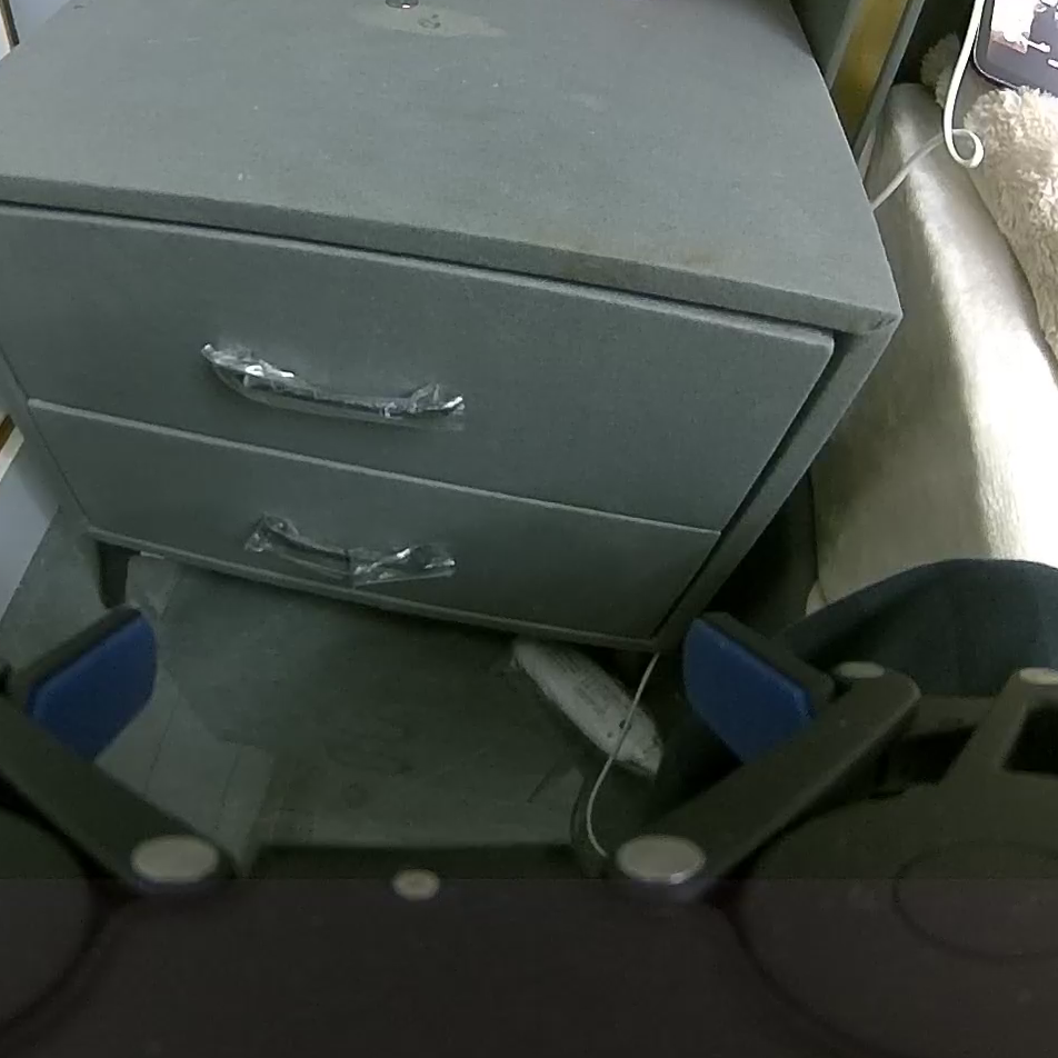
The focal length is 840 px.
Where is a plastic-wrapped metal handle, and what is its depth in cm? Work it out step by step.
Position in the image: (275, 537)
Edge pixels: (247, 540), (452, 575)
Span in the image = sqrt((452 - 247)^2 + (575 - 540)^2) = 208 px
Physical span ≈ 14.5 cm
Distance = focal length * physical span / span in the image = 840 * 14.5 / 208 = 58.6 cm
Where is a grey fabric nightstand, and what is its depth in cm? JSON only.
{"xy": [565, 220], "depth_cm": 34.4}
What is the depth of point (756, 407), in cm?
38.1
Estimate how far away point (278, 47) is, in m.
0.42
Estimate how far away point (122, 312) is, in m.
0.41
